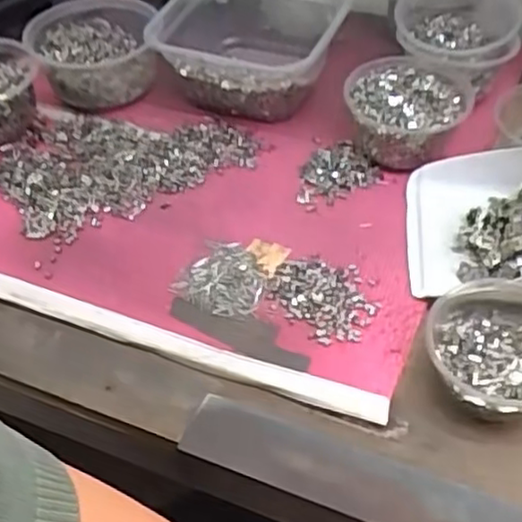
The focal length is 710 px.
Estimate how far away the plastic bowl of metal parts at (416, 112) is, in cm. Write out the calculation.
Opposite edges: (344, 101), (474, 101)
Actual span ≈ 11.9 cm
Span in pixels = 474 - 344 = 130 px
Depth = focal length * actual span / span in pixels = 710 * 11.9 / 130 = 65.0 cm
